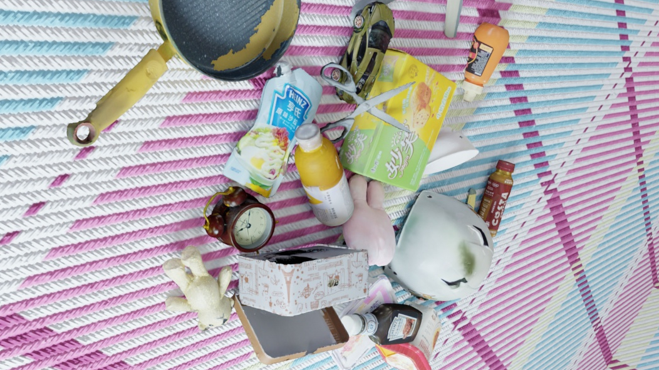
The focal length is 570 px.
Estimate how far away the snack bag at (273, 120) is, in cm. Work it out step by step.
Opposite edges: (304, 70), (246, 187)
Actual size: about 18.8 cm
Size in pixels = sqrt((304 - 246)^2 + (187 - 70)^2) = 131 px
Distance = focal length * actual size / size in pixels = 570 * 18.8 / 131 = 81.8 cm
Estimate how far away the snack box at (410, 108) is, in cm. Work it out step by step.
Opposite edges: (421, 62), (374, 179)
Actual size: about 21.7 cm
Size in pixels = sqrt((421 - 374)^2 + (179 - 62)^2) = 126 px
Distance = focal length * actual size / size in pixels = 570 * 21.7 / 126 = 98.2 cm
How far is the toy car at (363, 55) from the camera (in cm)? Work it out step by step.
Opposite edges: (388, 7), (356, 92)
Actual size: about 14.0 cm
Size in pixels = sqrt((388 - 356)^2 + (92 - 7)^2) = 91 px
Distance = focal length * actual size / size in pixels = 570 * 14.0 / 91 = 87.7 cm
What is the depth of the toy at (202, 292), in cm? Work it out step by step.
Opposite edges: (199, 250), (199, 328)
Actual size: about 11.0 cm
Size in pixels = 328 - 250 = 78 px
Distance = focal length * actual size / size in pixels = 570 * 11.0 / 78 = 80.4 cm
